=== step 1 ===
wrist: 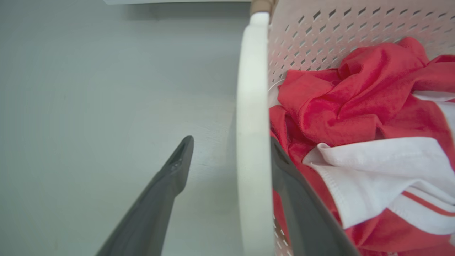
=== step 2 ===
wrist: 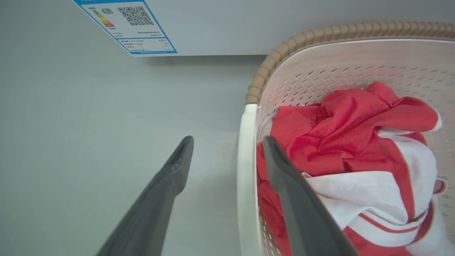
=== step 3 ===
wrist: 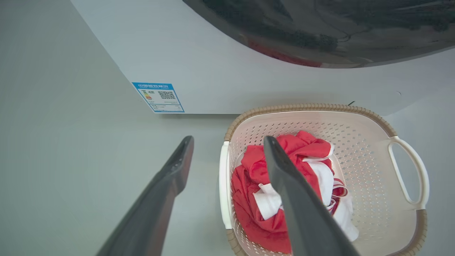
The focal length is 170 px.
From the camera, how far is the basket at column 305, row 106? I'd estimate 11.7 inches.
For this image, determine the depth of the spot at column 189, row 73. Roughly 11.4 inches.
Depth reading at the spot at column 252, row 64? Looks like 10.6 inches.
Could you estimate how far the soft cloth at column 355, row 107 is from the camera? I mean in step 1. 5.5 inches or so.
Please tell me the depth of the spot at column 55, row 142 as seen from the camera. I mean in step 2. Approximately 11.2 inches.
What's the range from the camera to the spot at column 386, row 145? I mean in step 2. I'd say 6.7 inches.
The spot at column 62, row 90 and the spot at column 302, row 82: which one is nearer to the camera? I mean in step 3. Pretty sure it's the spot at column 302, row 82.
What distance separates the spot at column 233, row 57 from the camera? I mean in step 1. 9.6 inches, roughly.
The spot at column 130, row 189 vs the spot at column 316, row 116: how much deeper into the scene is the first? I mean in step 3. 2.4 inches, approximately.
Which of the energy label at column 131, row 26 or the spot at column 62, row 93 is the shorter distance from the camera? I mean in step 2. The closer one is the energy label at column 131, row 26.
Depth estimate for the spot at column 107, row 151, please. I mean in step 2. It's roughly 11.1 inches from the lens.
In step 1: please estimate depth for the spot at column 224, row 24 The depth is 9.7 inches.
